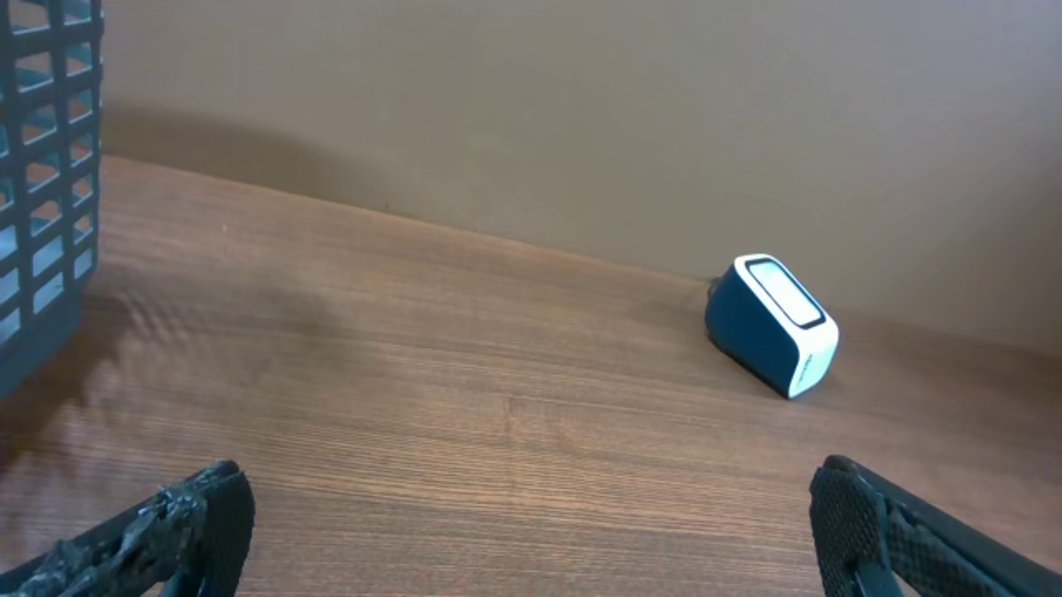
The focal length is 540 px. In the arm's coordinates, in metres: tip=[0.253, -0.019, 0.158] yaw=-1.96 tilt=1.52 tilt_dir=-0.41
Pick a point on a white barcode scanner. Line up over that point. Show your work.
White barcode scanner: at (772, 329)
Spot straight below the gripper: below the picture
Error right in the picture: about 0.257 m
Error up in the picture: about 0.342 m
Picture right, in the arm's axes = (cos(yaw), sin(yaw)) = (cos(-1.96), sin(-1.96)) = (-0.379, -0.925)
Picture up, in the arm's axes = (-sin(yaw), cos(yaw)) = (0.925, -0.379)
Move = error right * picture right + error up * picture up = 0.257 * (-0.379, -0.925) + 0.342 * (0.925, -0.379) = (0.219, -0.367) m
New position = tip + move = (0.253, -0.019) + (0.219, -0.367) = (0.472, -0.386) m
Distance to move = sqrt(0.219^2 + (-0.367)^2) = 0.427 m
Lined up before the move (within 0.02 m)? 0.427 >= 0.02, so no
